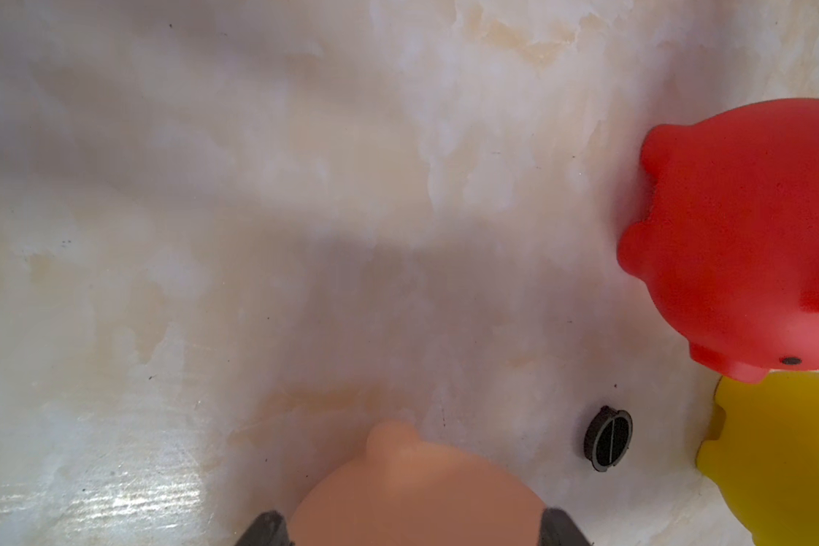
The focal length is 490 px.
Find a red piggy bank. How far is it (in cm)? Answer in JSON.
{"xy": [777, 248], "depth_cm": 19.0}
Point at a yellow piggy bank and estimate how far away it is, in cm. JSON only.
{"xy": [812, 455], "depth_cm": 29.6}
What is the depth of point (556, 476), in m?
0.27
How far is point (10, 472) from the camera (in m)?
0.13
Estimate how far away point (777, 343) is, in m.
0.20
